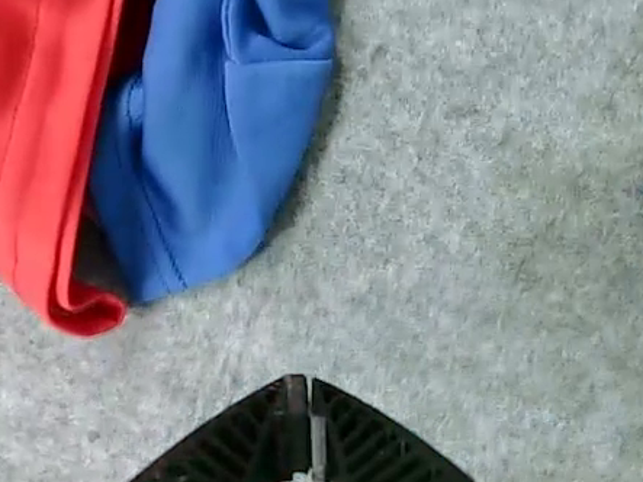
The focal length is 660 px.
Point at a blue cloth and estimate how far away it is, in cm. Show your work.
Location: (203, 135)
Endpoints: (117, 86), (305, 147)
Span in pixels = sqrt((305 - 117)^2 + (147 - 86)^2) = 198 px
True span ≈ 5.8 cm
Depth = focal length * true span / span in pixels = 660 * 5.8 / 198 = 19.3 cm
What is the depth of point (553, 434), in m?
0.234
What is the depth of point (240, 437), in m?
0.112
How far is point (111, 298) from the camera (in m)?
0.210
